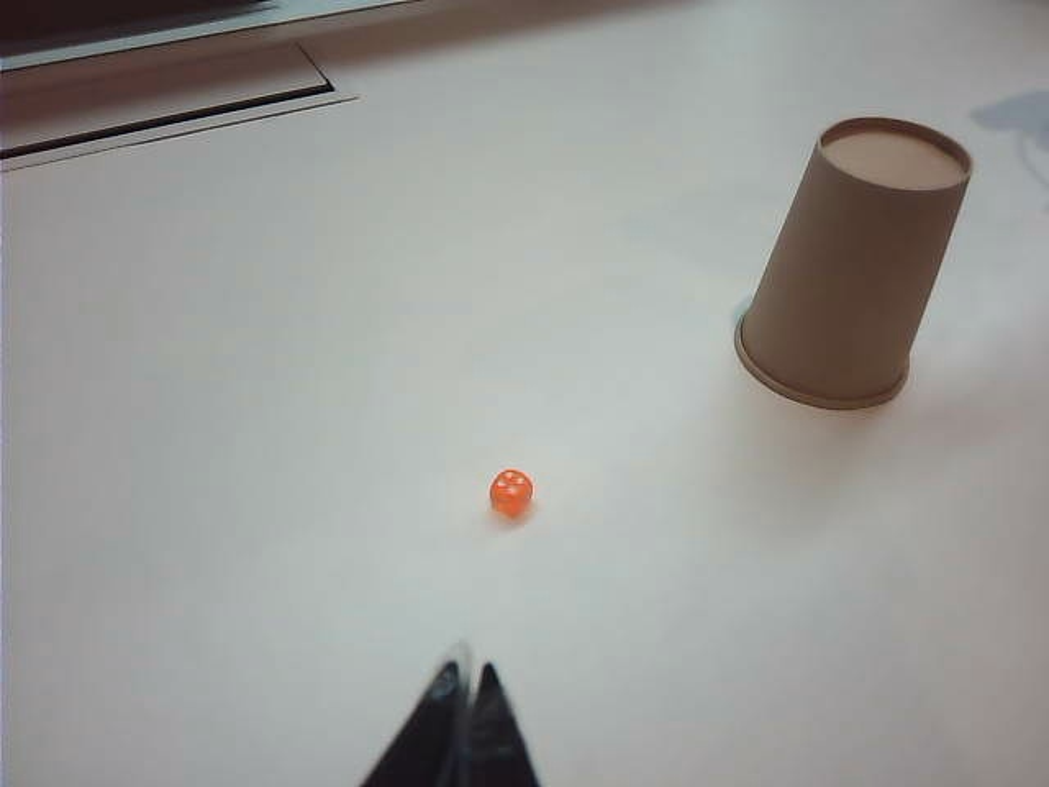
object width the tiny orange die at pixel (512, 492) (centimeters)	1.5
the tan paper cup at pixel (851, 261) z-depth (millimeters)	263
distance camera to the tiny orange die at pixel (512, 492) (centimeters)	25.5
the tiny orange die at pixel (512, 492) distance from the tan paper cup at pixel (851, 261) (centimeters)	14.4
